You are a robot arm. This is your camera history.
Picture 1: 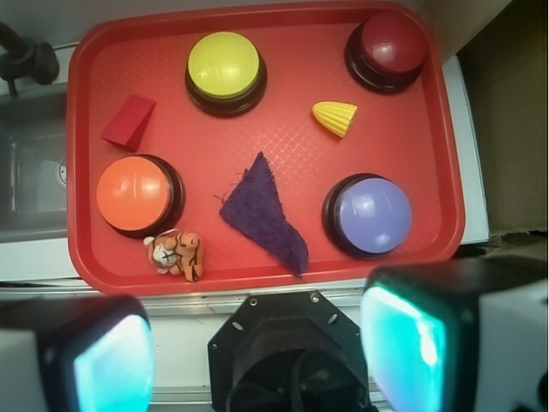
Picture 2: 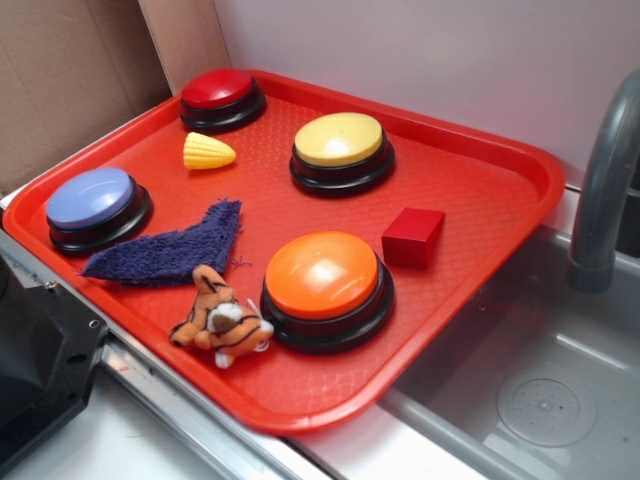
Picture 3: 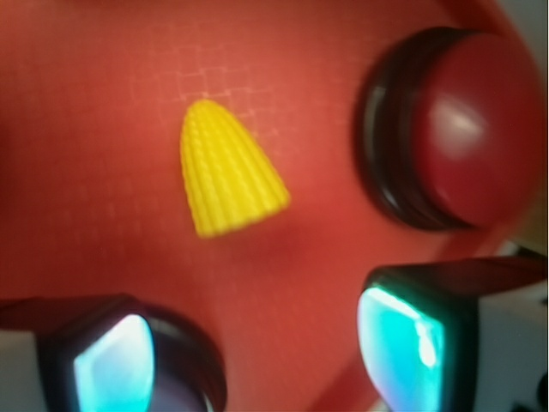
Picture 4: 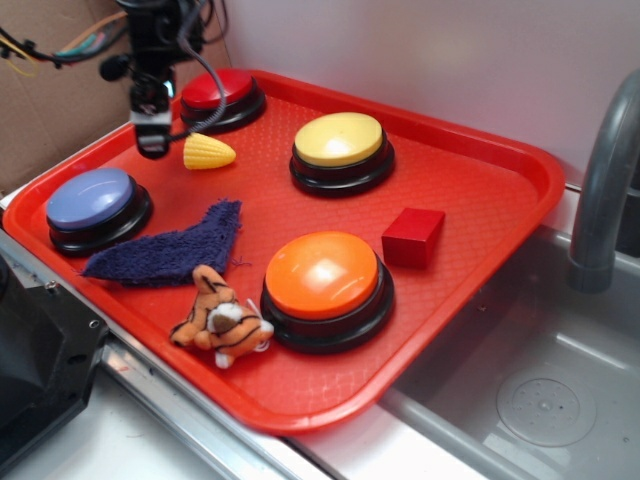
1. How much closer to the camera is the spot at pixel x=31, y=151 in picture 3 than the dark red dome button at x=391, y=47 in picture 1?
188 mm
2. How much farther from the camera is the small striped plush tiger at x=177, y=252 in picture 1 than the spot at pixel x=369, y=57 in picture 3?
162 mm
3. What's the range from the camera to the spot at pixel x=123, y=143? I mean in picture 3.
roughly 106 mm
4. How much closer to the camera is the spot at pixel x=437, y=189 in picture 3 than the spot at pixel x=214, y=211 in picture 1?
201 mm
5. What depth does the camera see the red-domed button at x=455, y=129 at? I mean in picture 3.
roughly 105 mm
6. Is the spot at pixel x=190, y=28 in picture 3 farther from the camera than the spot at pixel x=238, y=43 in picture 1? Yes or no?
no
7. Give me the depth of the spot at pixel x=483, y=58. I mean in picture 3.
roughly 102 mm
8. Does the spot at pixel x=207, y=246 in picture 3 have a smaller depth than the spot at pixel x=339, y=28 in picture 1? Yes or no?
yes
